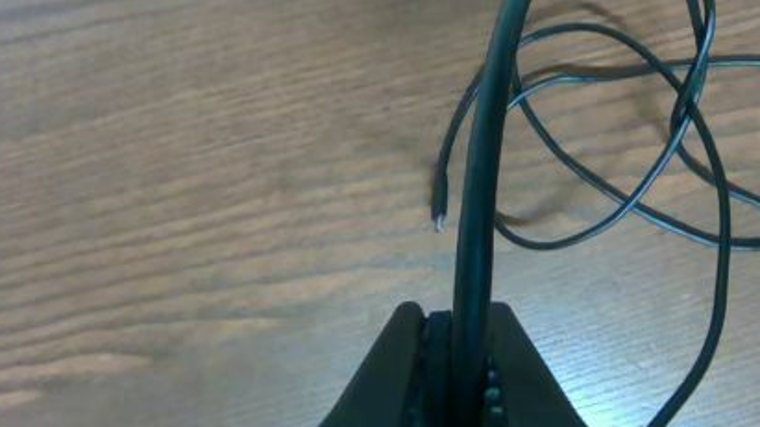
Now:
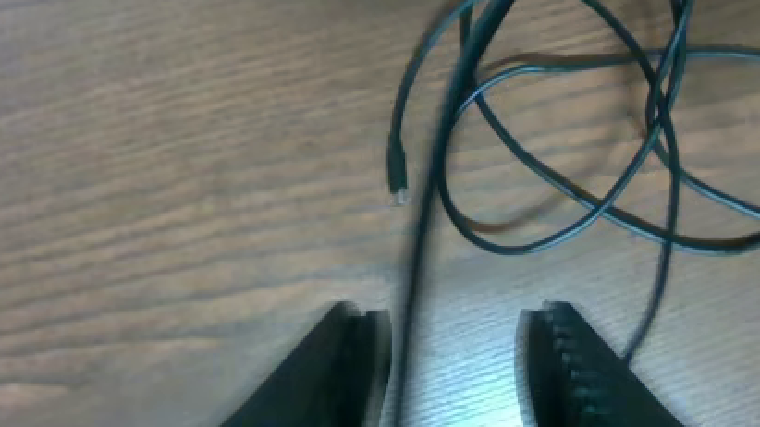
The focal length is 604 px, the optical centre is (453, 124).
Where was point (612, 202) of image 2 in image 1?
[639, 200]
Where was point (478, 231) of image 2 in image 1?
[515, 228]
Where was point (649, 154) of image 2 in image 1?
[673, 157]
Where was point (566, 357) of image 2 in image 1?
on the gripper
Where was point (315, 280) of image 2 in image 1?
[368, 268]
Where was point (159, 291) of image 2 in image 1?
[232, 274]
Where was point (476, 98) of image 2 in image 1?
[519, 102]
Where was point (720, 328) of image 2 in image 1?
[745, 321]
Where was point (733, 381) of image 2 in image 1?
[758, 372]
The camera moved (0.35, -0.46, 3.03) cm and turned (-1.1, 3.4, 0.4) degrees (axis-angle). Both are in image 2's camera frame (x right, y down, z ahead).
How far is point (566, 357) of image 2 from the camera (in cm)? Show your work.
Match in image 1: it moves with the camera, so can't triangulate
Estimated depth ≈ 7.7 cm
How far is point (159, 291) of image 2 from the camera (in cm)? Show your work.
Match in image 1: (232, 274)
Lens distortion: small
Without the rotation = (232, 274) rotated by (1.1, -3.4, -0.4) degrees = (193, 267)
Parallax in x = 193 - 159 = 34 px
Pixels from centre = 193 - 453 = -260 px
Depth = (focal length × move right - pixels from centre × move ahead) / parallax = (604 × 0.35 - (-260) × 3.03) / 34 = (211.4 - (-787.8)) / 34 = 999.2 / 34 = 29.4 cm
